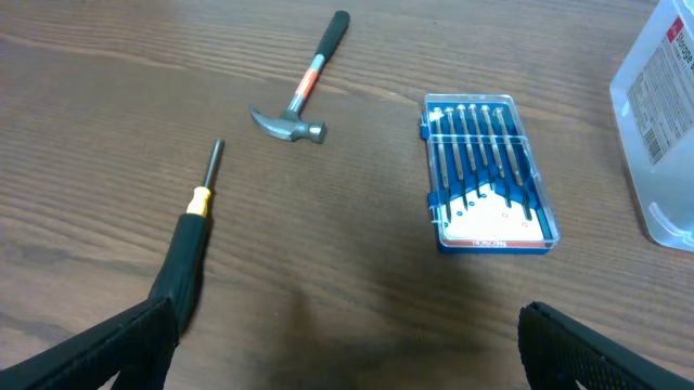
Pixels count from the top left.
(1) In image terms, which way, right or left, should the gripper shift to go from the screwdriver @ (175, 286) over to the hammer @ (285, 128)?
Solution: right
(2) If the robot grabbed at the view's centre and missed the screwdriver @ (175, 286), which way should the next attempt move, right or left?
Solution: left
